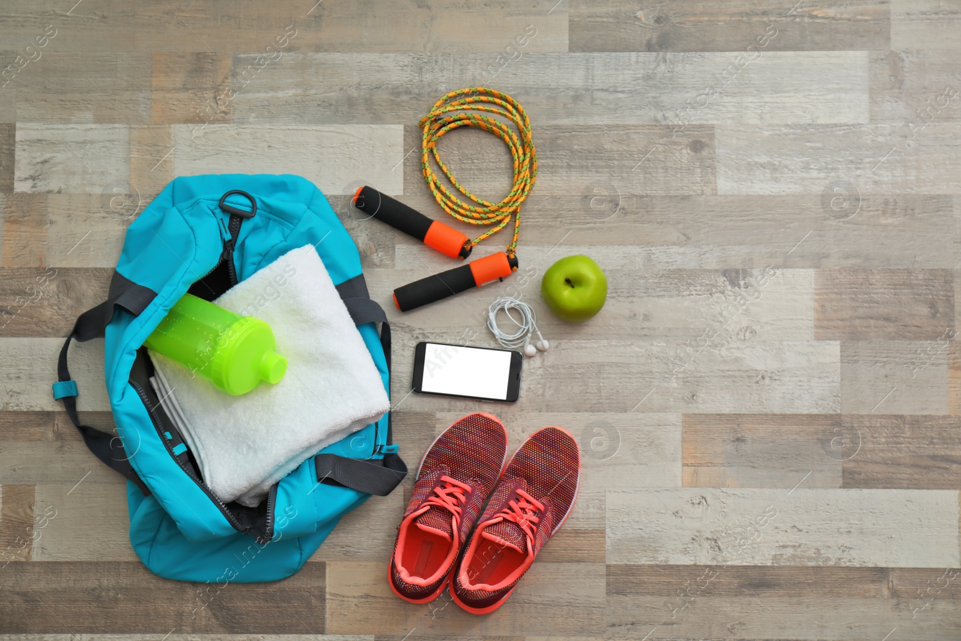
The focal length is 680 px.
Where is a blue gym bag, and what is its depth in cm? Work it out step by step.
Pixel: (148, 440)
Edges: (214, 178), (232, 578)
Size in pixels = √((232 − 214)² + (578 − 178)²) = 400 px
Physical size ≈ 48.6 cm
Depth = focal length × physical size ÷ size in pixels = 680 × 48.6 ÷ 400 = 82.6 cm
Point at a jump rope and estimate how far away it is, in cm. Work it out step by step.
Pixel: (462, 203)
Edges: (426, 304), (495, 91)
Size in pixels = √((495 − 426)² + (304 − 91)²) = 224 px
Physical size ≈ 28.8 cm
Depth = focal length × physical size ÷ size in pixels = 680 × 28.8 ÷ 224 = 87.4 cm
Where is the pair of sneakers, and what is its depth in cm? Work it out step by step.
Pixel: (499, 524)
Edges: (408, 599), (555, 428)
Size in pixels = √((555 − 408)² + (599 − 428)²) = 225 px
Physical size ≈ 28.7 cm
Depth = focal length × physical size ÷ size in pixels = 680 × 28.7 ÷ 225 = 86.7 cm
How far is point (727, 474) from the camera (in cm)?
88.5
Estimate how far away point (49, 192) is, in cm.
89.3
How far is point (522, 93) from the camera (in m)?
0.897
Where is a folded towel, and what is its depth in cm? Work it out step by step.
Pixel: (288, 405)
Edges: (209, 487), (336, 291)
Size in pixels = √((336 − 209)² + (487 − 291)²) = 234 px
Physical size ≈ 27.9 cm
Depth = focal length × physical size ÷ size in pixels = 680 × 27.9 ÷ 234 = 81.1 cm
